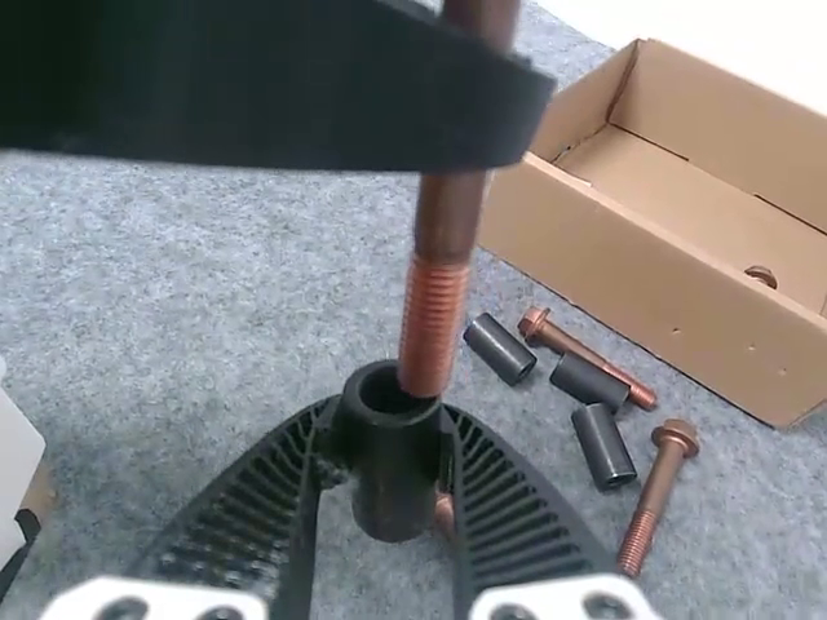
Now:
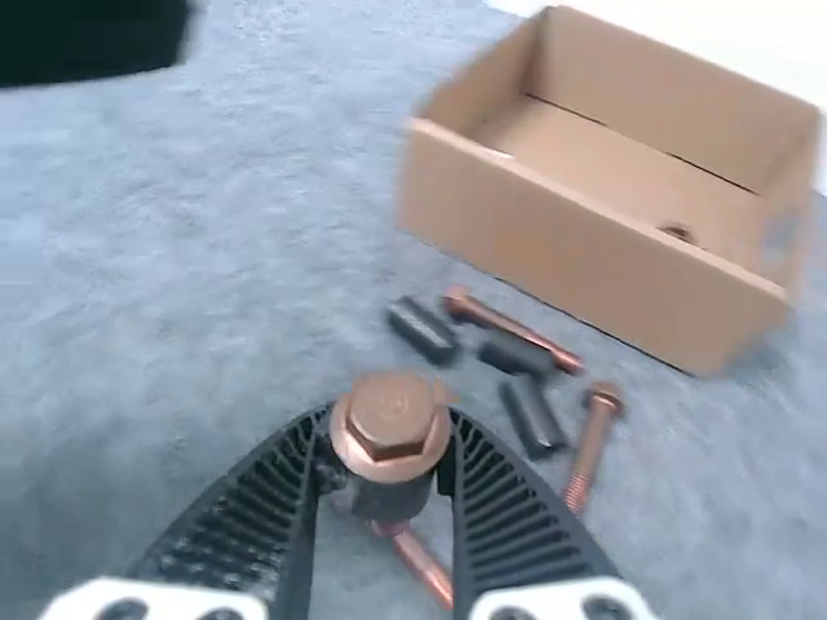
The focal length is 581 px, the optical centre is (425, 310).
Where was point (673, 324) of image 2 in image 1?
[755, 370]
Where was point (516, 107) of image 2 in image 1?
[601, 137]
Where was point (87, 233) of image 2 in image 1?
[193, 226]
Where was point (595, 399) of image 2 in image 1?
[666, 436]
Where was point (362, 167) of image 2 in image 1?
hidden
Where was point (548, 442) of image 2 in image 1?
[616, 474]
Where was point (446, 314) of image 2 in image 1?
[523, 335]
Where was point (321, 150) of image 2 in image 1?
hidden
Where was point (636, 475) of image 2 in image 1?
[704, 518]
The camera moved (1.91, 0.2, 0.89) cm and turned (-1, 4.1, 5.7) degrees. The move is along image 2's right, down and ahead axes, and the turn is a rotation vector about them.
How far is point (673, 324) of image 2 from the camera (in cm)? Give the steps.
Same point in image 1: (755, 370)
Lens distortion: small
With the camera's turn undone = (755, 370) rotated by (1, -4.1, -5.7) degrees = (705, 328)
Disparity in x = 705 - 673 = 32 px
Pixels from centre = 705 - 425 = 280 px
Depth = (focal length · move right - pixels from centre · move ahead) / disparity = (581 · 1.91 - 280 · 0.89) / 32 = (1109.71 - 249.2) / 32 = 860.51 / 32 = 26.9 cm
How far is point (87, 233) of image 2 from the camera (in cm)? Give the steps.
Same point in image 1: (193, 226)
Lens distortion: small
With the camera's turn undone = (193, 226) rotated by (1, -4.1, -5.7) degrees = (135, 239)
Disparity in x = 135 - 87 = 48 px
Pixels from centre = 135 - 425 = -290 px
Depth = (focal length · move right - pixels from centre · move ahead) / disparity = (581 · 1.91 - (-290) · 0.89) / 48 = (1109.71 - (-258.1)) / 48 = 1367.81 / 48 = 28.5 cm
